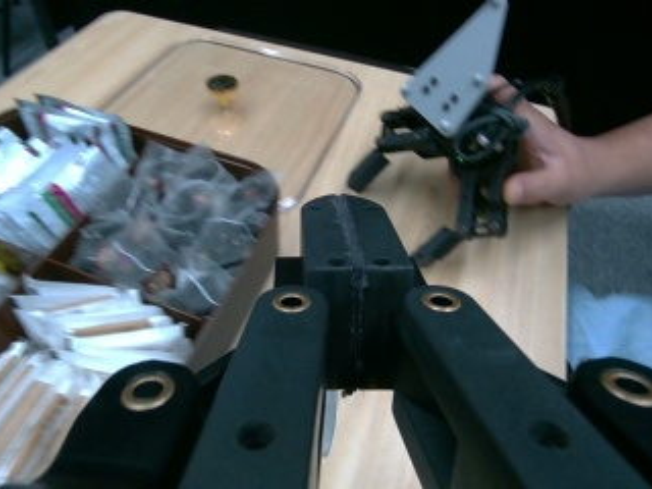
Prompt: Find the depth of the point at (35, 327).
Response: 25.7 cm.

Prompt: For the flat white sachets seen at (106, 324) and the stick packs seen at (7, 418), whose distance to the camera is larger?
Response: The flat white sachets.

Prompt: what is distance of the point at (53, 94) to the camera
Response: 47.0 cm.

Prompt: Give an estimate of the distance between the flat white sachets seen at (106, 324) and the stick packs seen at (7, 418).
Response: 6.5 cm.

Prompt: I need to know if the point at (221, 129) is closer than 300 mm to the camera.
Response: Nope.

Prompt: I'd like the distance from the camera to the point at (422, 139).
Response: 35.9 cm.

